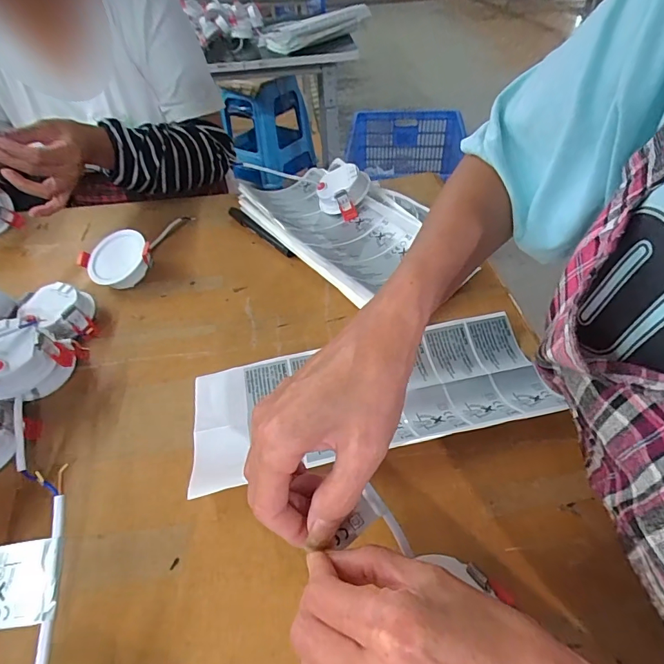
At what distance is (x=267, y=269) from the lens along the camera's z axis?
524mm

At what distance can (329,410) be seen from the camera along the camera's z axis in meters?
0.21

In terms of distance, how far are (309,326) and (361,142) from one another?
2016 mm

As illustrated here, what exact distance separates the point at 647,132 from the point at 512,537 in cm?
24.6

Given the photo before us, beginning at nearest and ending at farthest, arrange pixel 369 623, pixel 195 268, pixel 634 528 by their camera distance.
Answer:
pixel 369 623
pixel 634 528
pixel 195 268

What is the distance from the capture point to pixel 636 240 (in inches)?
7.62

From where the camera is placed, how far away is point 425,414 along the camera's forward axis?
354 millimetres

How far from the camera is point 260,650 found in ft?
0.82

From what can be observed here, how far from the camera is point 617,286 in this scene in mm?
205

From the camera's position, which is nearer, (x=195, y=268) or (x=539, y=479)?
(x=539, y=479)

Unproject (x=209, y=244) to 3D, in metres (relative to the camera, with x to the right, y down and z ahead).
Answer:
(-0.154, -0.110, 0.552)

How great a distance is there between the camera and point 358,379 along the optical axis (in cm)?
21.2

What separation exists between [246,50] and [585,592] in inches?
63.23

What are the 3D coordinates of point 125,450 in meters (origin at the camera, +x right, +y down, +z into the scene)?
(-0.164, 0.095, 0.349)

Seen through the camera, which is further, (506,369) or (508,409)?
(506,369)

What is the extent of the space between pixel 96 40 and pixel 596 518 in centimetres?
83.9

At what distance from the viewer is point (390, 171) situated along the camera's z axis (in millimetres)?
2347

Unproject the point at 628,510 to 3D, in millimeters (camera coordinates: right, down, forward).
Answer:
(140, 84, 207)

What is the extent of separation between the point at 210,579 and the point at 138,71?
29.01 inches

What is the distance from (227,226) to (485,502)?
0.47 meters

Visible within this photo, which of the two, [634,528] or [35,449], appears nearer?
[634,528]

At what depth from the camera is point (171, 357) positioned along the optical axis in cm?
42.6

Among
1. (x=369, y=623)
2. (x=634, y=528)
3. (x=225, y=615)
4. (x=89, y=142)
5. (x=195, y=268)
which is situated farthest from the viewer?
(x=89, y=142)
